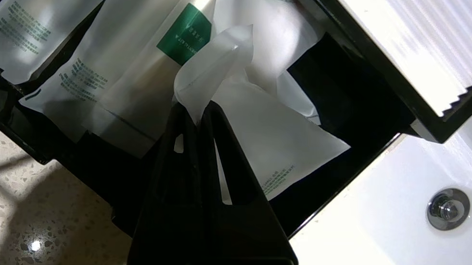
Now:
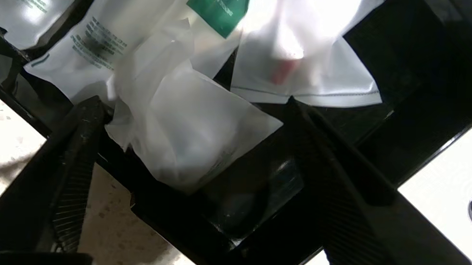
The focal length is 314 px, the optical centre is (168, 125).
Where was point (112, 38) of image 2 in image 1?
[95, 76]
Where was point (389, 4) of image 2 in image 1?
[321, 48]
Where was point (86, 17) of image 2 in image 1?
[72, 58]
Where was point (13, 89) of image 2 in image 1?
[8, 119]
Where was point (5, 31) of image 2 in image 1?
[2, 70]
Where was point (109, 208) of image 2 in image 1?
[95, 221]
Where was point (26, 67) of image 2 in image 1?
[20, 100]
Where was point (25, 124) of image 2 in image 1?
[18, 147]
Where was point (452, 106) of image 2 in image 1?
[378, 127]
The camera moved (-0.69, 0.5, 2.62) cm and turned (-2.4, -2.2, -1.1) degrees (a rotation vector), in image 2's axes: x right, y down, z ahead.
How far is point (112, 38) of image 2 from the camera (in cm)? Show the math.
Same point in image 1: (95, 76)
Lens distortion: small
Corrected for the turn = (95, 76) rotated by (2.4, 2.2, 1.1) degrees = (108, 62)
Parallax in y = 62 - 38 = 24 px
Pixels from centre = 62 - 125 = -63 px
Depth = (focal length * move down - pixels from centre * move ahead) / parallax = (314 * 0.5 - (-63) * 2.62) / 24 = (157 - (-165.06)) / 24 = 322.06 / 24 = 13.4 cm
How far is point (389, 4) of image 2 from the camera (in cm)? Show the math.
Same point in image 1: (321, 48)
Lens distortion: small
Corrected for the turn = (321, 48) rotated by (2.4, 2.2, 1.1) degrees = (340, 35)
Parallax in x = 340 - 389 = -49 px
Pixels from centre = 340 - 168 = 172 px
Depth = (focal length * move right - pixels from centre * move ahead) / parallax = (314 * (-0.69) - 172 * 2.62) / (-49) = (-216.66 - 450.64) / (-49) = -667.3 / (-49) = 13.6 cm
